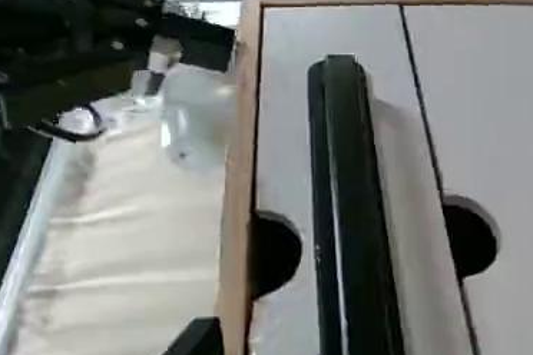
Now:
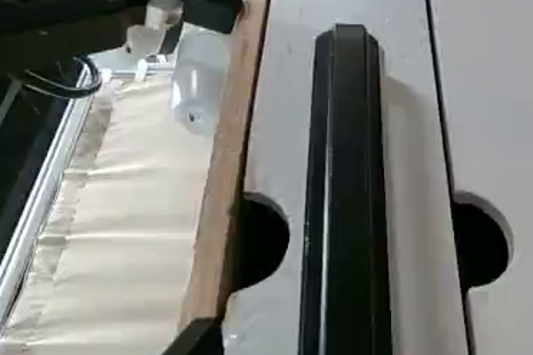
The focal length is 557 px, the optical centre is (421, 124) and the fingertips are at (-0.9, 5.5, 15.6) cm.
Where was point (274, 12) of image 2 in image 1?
[267, 49]
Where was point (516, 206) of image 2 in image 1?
[501, 205]
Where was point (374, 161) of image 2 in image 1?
[372, 175]
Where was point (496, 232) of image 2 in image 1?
[484, 229]
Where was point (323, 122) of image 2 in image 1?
[323, 144]
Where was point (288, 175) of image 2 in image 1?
[295, 193]
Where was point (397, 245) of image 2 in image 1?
[398, 248]
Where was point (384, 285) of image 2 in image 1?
[390, 282]
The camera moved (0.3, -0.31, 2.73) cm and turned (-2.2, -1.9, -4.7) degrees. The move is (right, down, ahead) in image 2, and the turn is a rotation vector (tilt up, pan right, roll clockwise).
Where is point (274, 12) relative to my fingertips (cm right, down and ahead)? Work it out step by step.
Same point in image 1: (267, 49)
Lens distortion: small
With the camera's turn undone = (267, 49) rotated by (2.2, 1.9, 4.7) degrees = (293, 16)
Disparity in x = 293 - 274 = 19 px
Pixels from centre = 293 - 421 = -128 px
Depth = (focal length · move right - pixels from centre · move ahead) / disparity = (557 · 0.3 - (-128) · 2.73) / 19 = (167.1 - (-349.44)) / 19 = 516.54 / 19 = 27.2 cm
Right of the camera = (x - centre x) · depth / focal length = (274 - 421) · 27.2 / 557 = -7.2 cm
Down from the camera = (y - centre y) · depth / focal length = (12 - 124) · 27.2 / 557 = -5.5 cm
Offset = (right, down, depth) - fingertips = (-7.2, -5.5, 27.2) - (-0.9, 5.5, 15.6) = (-6.3, -11.0, 11.6) cm
Between the fingers? no
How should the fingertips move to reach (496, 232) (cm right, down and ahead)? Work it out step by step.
Same point in image 1: (484, 229)
Lens distortion: small
With the camera's turn undone = (484, 229) rotated by (2.2, 1.9, 4.7) degrees = (494, 213)
Disparity in y = 213 - 232 = -19 px
Pixels from centre = 213 - 124 = 89 px
Depth = (focal length · move down - pixels from centre · move ahead) / disparity = (557 · (-0.31) - 89 · 2.73) / (-19) = (-172.67 - 242.97) / (-19) = -415.64 / (-19) = 21.9 cm
Right of the camera = (x - centre x) · depth / focal length = (496 - 421) · 21.9 / 557 = 2.9 cm
Down from the camera = (y - centre y) · depth / focal length = (232 - 124) · 21.9 / 557 = 4.2 cm
Offset = (right, down, depth) - fingertips = (2.9, 4.2, 21.9) - (-0.9, 5.5, 15.6) = (3.8, -1.3, 6.3) cm
Between the fingers? no
